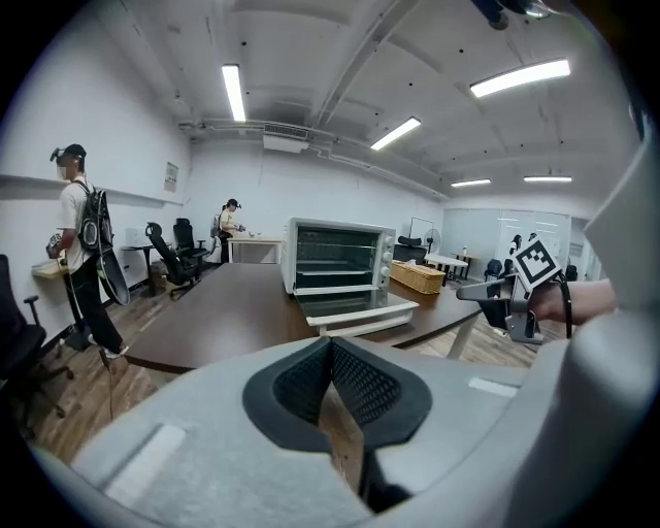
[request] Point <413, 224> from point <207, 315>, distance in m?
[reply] approx. 5.58 m
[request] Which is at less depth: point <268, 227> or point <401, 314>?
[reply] point <401, 314>
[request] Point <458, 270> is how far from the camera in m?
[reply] approx. 4.36 m
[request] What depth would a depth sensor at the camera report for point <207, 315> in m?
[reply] approx. 0.35 m
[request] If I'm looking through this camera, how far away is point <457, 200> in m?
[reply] approx. 4.67 m
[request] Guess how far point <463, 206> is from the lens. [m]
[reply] approx. 4.46 m
